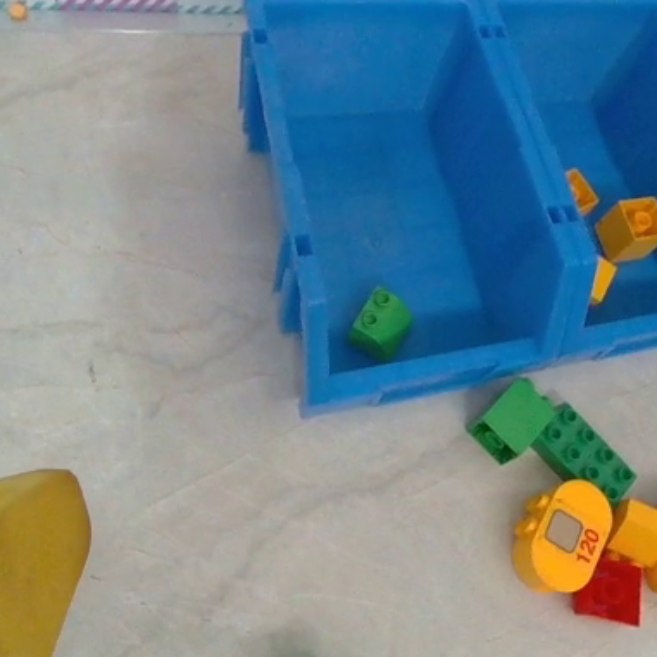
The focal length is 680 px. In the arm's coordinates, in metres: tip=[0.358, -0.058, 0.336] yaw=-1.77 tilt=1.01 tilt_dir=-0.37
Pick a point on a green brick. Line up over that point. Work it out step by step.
Green brick: at (521, 411)
Spot straight below the gripper: (268, 608)
Gap right in the image ≈ 0.138 m
Gap up in the image ≈ 0.104 m
Image right, in the arm's axes = (cos(yaw), sin(yaw)) = (cos(-1.77), sin(-1.77)) = (-0.198, -0.980)
Image up, in the arm's axes = (-sin(yaw), cos(yaw)) = (0.980, -0.198)
Move = gap right × image right + gap up × image up = 0.138 × (-0.198, -0.980) + 0.104 × (0.980, -0.198) = (0.075, -0.156) m
New position = tip + move = (0.358, -0.058) + (0.075, -0.156) = (0.433, -0.214) m
Distance to move = √(0.075² + (-0.156)²) = 0.173 m
Lined up to begin with (within 0.02 m)? 0.173 ≥ 0.02, so no
